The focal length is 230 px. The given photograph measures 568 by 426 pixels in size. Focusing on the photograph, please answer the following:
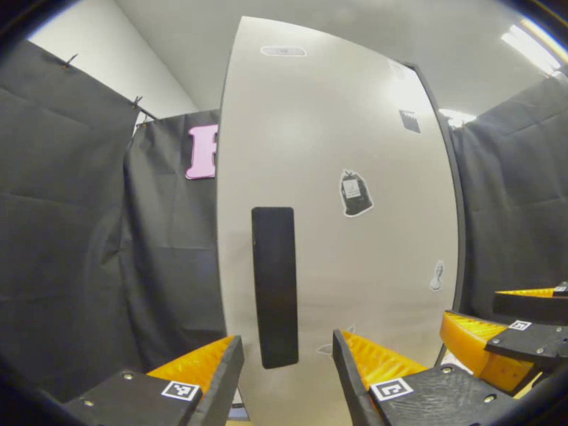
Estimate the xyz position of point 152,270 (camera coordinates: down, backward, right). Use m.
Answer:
(0.290, -0.881, -0.588)

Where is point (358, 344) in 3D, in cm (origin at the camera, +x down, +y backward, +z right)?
(9.1, -11.4, 4.6)

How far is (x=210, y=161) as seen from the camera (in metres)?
1.070

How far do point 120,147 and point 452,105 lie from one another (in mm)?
3666

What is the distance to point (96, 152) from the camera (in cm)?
78.9

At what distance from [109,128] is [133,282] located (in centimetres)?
89.5

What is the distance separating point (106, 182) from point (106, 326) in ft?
2.474

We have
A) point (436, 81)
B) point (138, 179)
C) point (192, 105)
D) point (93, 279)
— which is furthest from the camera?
point (192, 105)

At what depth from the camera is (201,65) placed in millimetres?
2014

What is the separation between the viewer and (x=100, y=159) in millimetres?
821

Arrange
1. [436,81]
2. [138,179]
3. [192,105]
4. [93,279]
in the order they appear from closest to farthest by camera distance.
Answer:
[93,279] → [138,179] → [436,81] → [192,105]

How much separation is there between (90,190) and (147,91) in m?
1.533

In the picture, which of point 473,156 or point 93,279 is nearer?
point 93,279

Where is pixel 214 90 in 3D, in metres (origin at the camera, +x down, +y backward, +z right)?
(-1.840, -2.554, -0.919)

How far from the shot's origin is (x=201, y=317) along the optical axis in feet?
2.787

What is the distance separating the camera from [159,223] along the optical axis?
0.949 m

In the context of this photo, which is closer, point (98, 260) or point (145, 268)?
point (98, 260)

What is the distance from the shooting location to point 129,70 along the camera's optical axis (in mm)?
1291

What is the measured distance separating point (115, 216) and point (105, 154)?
14.03 inches

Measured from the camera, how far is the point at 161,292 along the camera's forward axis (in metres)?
0.858

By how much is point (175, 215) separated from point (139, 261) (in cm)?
30.2

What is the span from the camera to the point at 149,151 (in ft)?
3.471

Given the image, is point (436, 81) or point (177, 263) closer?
point (177, 263)
